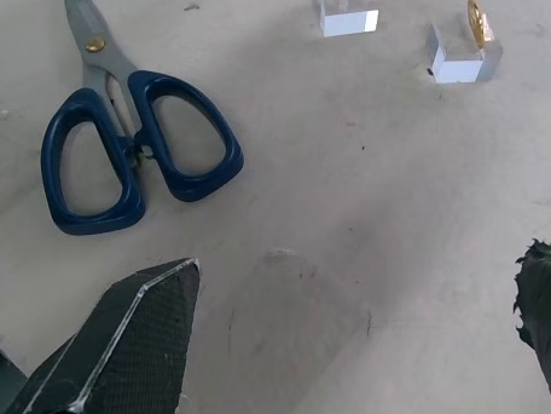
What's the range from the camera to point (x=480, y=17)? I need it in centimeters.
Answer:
23.8
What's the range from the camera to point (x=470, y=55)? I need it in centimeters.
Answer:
24.0
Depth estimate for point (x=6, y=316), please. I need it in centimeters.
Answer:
18.1
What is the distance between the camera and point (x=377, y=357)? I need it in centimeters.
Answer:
16.4
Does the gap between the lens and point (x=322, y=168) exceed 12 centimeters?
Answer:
Yes
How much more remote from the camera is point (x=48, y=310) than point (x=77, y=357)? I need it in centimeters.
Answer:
11.5
